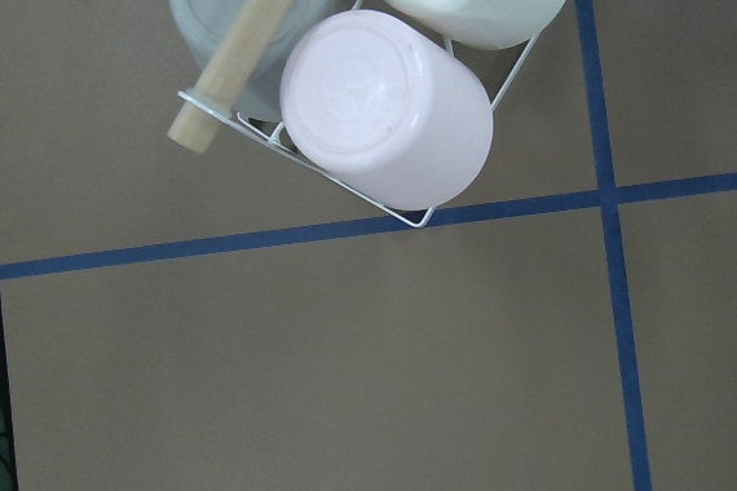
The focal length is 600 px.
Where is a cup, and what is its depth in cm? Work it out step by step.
Location: (389, 113)
Edges: (341, 178), (431, 43)
Apparent size = √((431 - 341)² + (178 - 43)²) = 162 px
True size ≈ 5.8 cm
Distance = focal length × true size / apparent size = 600 × 5.8 / 162 = 21.5 cm
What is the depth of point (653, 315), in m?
0.350
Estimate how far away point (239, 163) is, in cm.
38.4
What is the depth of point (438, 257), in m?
0.366
